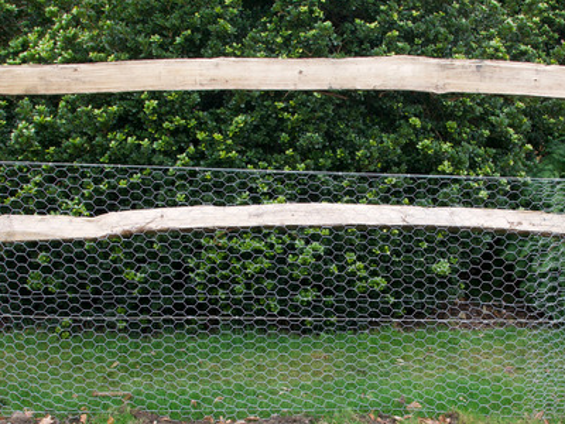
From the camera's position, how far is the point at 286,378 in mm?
4268

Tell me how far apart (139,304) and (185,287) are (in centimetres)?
31

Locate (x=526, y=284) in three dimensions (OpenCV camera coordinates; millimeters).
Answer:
(1588, 472, 4557)

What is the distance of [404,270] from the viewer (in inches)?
185

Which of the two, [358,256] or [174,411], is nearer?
[174,411]

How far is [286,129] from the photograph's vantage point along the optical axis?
15.0 feet

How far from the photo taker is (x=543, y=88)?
3.45 m

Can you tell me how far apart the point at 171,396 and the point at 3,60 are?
2.63m

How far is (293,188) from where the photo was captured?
15.2ft

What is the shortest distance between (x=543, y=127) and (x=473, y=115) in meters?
0.80

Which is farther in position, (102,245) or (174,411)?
(102,245)

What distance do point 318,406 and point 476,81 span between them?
1913 mm

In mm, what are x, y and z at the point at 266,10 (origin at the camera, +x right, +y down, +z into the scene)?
(-96, -1309, 4829)

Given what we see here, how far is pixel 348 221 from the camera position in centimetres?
350

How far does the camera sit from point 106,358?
4.53 meters

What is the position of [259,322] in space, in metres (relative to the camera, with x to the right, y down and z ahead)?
(-0.15, 0.74, 4.84)

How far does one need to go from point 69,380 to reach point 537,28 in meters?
4.27

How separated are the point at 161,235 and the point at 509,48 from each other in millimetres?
2821

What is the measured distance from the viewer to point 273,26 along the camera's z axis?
4.57 meters

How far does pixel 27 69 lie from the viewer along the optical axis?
12.2ft
